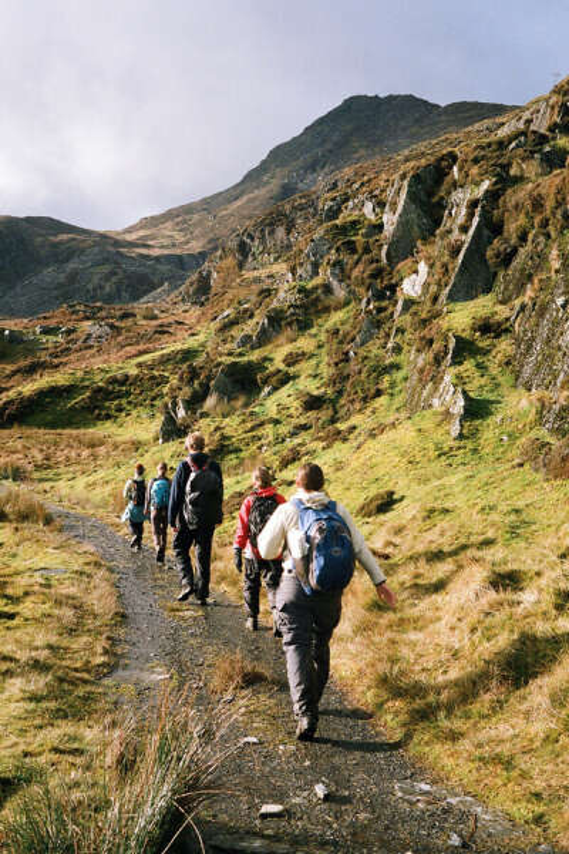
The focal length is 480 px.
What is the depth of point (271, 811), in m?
3.404
